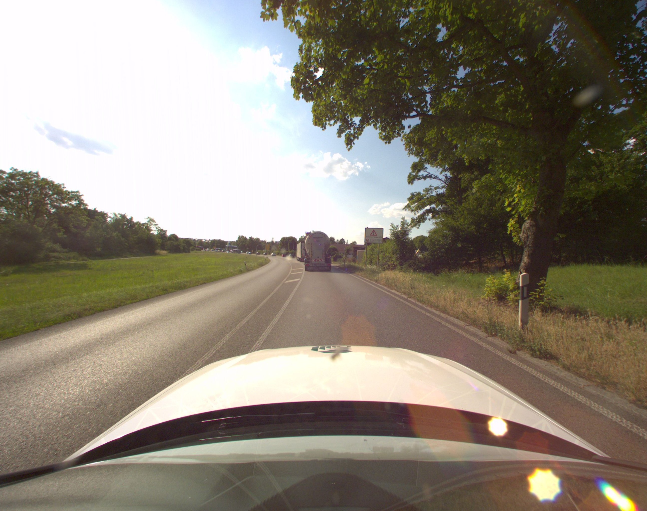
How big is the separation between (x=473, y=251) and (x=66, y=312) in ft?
69.0

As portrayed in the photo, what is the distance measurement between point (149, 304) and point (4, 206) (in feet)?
163

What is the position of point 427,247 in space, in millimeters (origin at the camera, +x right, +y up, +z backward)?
(7333, 480, -17785)

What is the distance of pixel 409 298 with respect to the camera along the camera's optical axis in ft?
27.1

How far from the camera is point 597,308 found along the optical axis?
565 cm

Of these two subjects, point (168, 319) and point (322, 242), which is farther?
point (322, 242)

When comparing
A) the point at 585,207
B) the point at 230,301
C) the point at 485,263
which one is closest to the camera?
the point at 230,301

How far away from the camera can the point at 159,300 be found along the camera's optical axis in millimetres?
8768

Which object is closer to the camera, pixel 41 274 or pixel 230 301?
pixel 230 301

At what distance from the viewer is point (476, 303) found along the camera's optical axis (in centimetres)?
582

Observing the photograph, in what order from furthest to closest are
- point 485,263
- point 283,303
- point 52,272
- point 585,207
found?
point 52,272
point 485,263
point 585,207
point 283,303

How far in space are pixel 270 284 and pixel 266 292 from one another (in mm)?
3177

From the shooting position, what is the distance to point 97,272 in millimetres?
27039

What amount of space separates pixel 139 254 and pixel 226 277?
76.1 m

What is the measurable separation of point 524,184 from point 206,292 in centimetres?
1158

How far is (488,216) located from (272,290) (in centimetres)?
1366

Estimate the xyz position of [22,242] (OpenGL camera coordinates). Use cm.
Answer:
(-4099, 149, -3249)

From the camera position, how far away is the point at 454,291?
8.72 m

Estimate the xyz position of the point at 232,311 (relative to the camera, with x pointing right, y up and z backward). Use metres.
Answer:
(-2.66, -1.56, -6.70)

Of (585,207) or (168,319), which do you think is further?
(585,207)

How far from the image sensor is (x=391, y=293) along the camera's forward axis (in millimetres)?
9493

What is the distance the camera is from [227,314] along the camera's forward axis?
641 cm

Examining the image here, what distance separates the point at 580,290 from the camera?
301 inches
